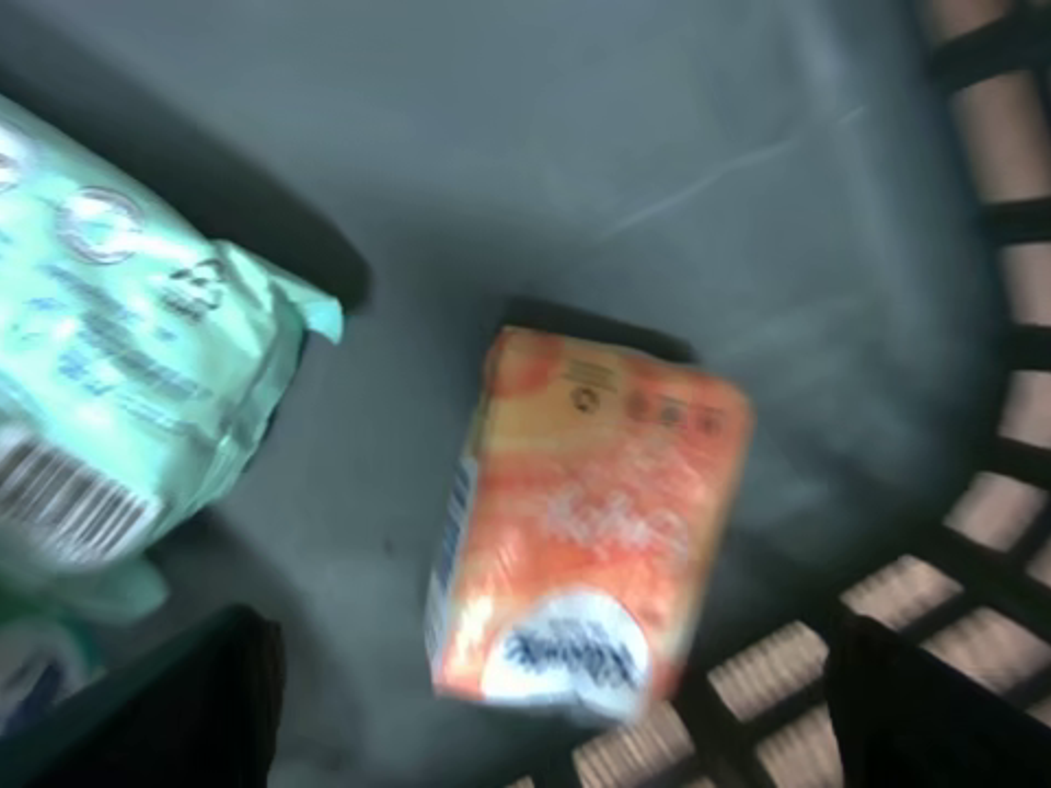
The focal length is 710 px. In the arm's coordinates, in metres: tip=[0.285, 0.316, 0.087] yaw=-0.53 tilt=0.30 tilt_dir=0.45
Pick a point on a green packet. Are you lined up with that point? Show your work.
Green packet: at (77, 338)
Spot straight below the gripper: (506, 523)
Error right in the picture ≈ -0.072 m
Error up in the picture ≈ 0.036 m
Picture right, in the arm's axes = (cos(yaw), sin(yaw)) = (cos(-0.53), sin(-0.53)) = (0.863, -0.506)
Picture up, in the arm's axes = (-sin(yaw), cos(yaw)) = (0.506, 0.863)
Move = error right * picture right + error up * picture up = -0.072 * (0.863, -0.506) + 0.036 * (0.506, 0.863) = (-0.044, 0.068) m
Target = tip + move = (0.285, 0.316) + (-0.044, 0.068) = (0.241, 0.384) m
Distance to move = sqrt((-0.044)^2 + 0.068^2) = 0.081 m
Lined up (within 0.02 m)? 0.081 >= 0.02, so no
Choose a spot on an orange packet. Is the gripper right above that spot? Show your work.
Orange packet: at (607, 436)
Spot straight below the gripper: (506, 523)
Error right in the picture ≈ 0.020 m
Error up in the picture ≈ 0.016 m
Picture right, in the arm's axes = (cos(yaw), sin(yaw)) = (cos(-0.53), sin(-0.53)) = (0.863, -0.506)
Picture up, in the arm's axes = (-sin(yaw), cos(yaw)) = (0.506, 0.863)
Move = error right * picture right + error up * picture up = 0.020 * (0.863, -0.506) + 0.016 * (0.506, 0.863) = (0.025, 0.004) m
Target = tip + move = (0.285, 0.316) + (0.025, 0.004) = (0.310, 0.320) m
Distance to move = sqrt(0.025^2 + 0.004^2) = 0.025 m
Lined up (within 0.02 m)? 0.025 >= 0.02, so no
